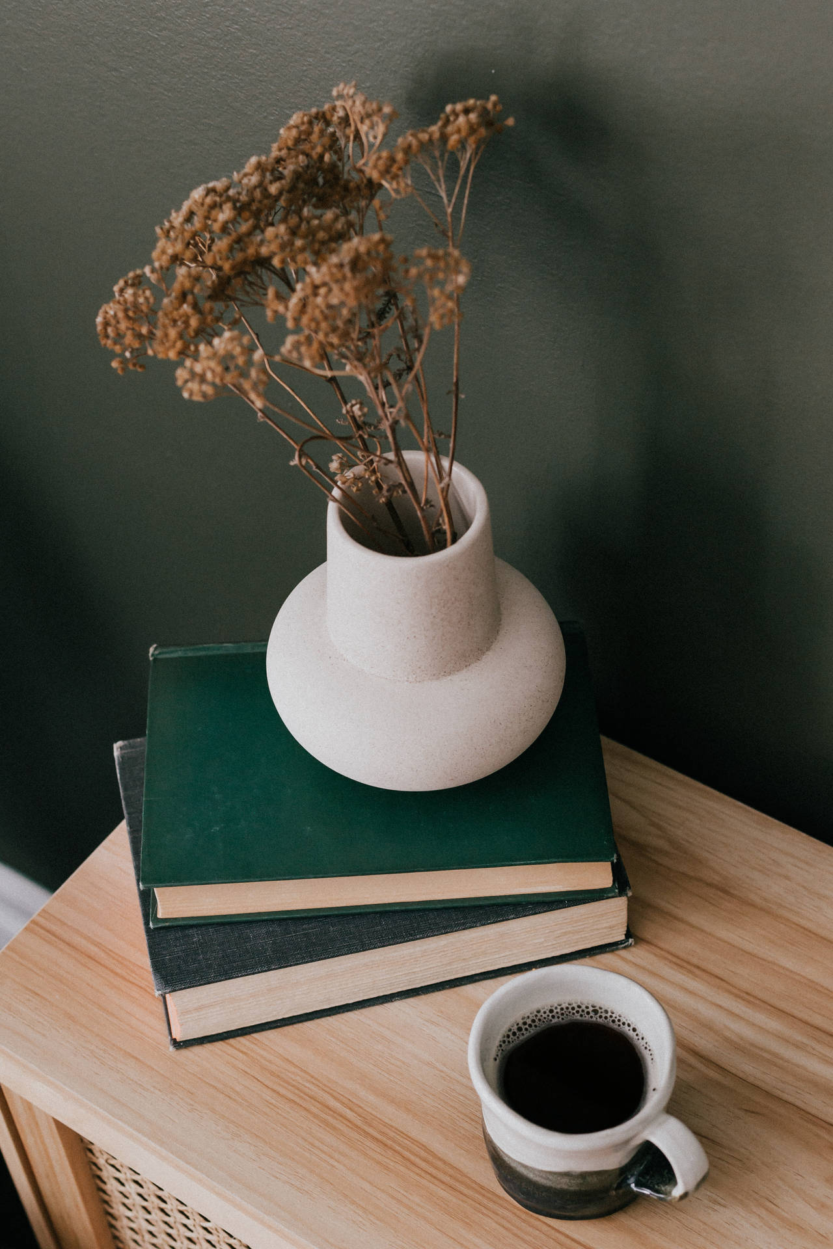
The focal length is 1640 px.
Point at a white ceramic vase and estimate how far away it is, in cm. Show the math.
Pixel: (416, 655)
Endpoints: (274, 697), (554, 617)
Apparent span = √((554 - 274)² + (697 - 617)²) = 291 px
True span ≈ 12.4 cm
Distance from the camera = focal length × true span / apparent span = 1640 × 12.4 / 291 = 69.9 cm
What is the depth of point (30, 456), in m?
0.98
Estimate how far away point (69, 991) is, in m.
0.76
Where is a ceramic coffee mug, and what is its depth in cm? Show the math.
Pixel: (584, 1154)
Endpoints: (533, 972), (623, 1204)
Apparent span = √((623 - 533)² + (1204 - 972)²) = 249 px
True span ≈ 10.0 cm
Distance from the camera = focal length × true span / apparent span = 1640 × 10.0 / 249 = 65.9 cm
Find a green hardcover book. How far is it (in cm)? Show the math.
Pixel: (343, 826)
Endpoints: (145, 792), (610, 829)
Apparent span = √((610 - 145)² + (829 - 792)²) = 466 px
True span ≈ 21.2 cm
Distance from the camera = focal length × true span / apparent span = 1640 × 21.2 / 466 = 74.6 cm
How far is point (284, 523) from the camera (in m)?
0.91
